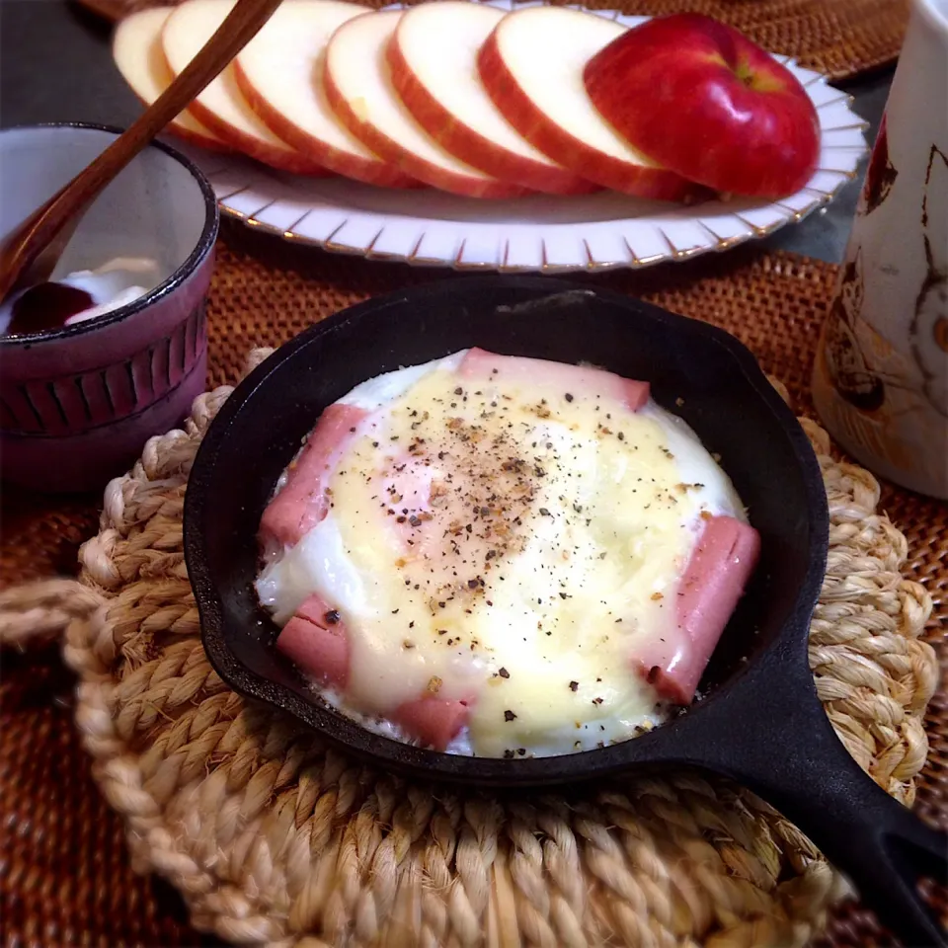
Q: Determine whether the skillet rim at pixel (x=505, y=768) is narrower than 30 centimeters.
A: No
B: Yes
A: B
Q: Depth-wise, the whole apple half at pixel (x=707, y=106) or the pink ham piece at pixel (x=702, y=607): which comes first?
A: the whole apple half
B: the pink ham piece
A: B
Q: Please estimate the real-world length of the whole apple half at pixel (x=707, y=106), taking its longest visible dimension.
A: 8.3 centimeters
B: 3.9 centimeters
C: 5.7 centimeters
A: A
